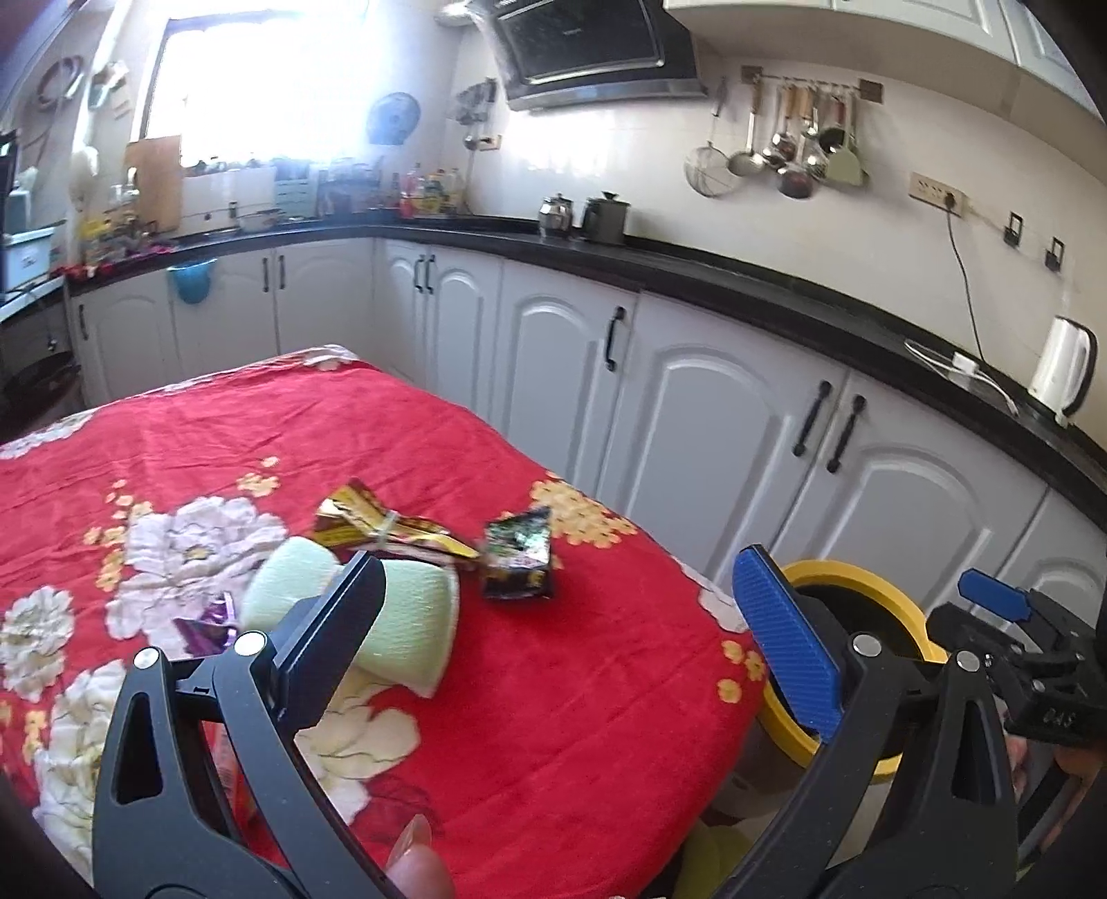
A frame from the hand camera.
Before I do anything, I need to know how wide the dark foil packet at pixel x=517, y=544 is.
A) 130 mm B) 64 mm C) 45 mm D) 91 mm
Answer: C
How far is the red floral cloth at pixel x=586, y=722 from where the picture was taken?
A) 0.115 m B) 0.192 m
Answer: B
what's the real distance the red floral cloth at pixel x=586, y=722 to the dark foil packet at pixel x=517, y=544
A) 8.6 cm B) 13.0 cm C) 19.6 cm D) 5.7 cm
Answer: B
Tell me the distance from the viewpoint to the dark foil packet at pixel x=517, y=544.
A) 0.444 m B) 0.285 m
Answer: B
